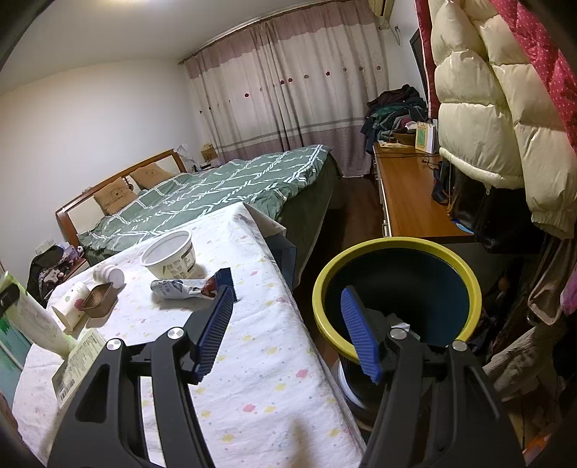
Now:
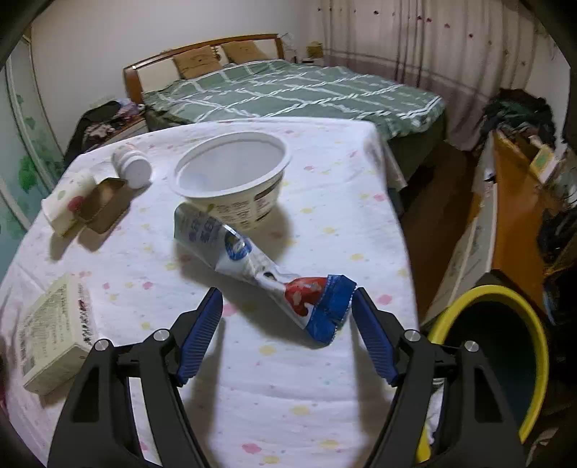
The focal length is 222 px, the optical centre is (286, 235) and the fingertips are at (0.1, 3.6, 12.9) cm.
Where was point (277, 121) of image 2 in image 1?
[187, 225]
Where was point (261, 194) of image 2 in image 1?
[184, 255]
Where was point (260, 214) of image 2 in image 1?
[188, 267]
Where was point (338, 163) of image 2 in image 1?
[223, 233]
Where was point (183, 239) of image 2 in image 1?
[157, 291]
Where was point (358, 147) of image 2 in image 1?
[230, 219]
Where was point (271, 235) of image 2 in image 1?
[198, 276]
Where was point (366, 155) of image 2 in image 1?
[236, 221]
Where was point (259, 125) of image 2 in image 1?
[177, 231]
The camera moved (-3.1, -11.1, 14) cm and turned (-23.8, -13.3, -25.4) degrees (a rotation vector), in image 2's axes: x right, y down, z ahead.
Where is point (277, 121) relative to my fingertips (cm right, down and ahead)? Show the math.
In image 1: (187, 225)
Lens distortion: too large to triangulate
Depth ≈ 26.0 cm
Right of the camera ≈ -1.1 cm
Down from the camera ≈ -14.7 cm
Offset = (right, down, depth) − fingertips = (-1.1, -14.7, 26.0) − (0.1, 3.6, 12.9) = (-1.2, -18.3, 13.1) cm
Is that point where the fingertips would close? no
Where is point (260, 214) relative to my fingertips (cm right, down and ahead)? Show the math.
In image 1: (188, 267)
Lens distortion: small
Corrected for the turn = (188, 267) rotated by (23.8, 13.3, 25.4) degrees = (256, 142)
Shift in y = 142 − 214 = -72 px
Pixels from centre = 142 − 235 = -93 px
Depth = (focal length × move down − pixels from centre × move ahead) / shift = (222 × (-11.1) − (-93) × 14) / (-72) = (-2464.2 − (-1302)) / (-72) = -1162.2 / (-72) = 16.1 cm
Right of the camera = (x − centre x) × depth / focal length = (260 − 286) × 16.1 / 222 = -1.9 cm
Down from the camera = (y − centre y) × depth / focal length = (214 − 235) × 16.1 / 222 = -1.5 cm
Offset = (right, down, depth) − fingertips = (-1.9, -1.5, 16.1) − (0.1, 3.6, 12.9) = (-2.0, -5.1, 3.2) cm
Is that point where the fingertips would close? no
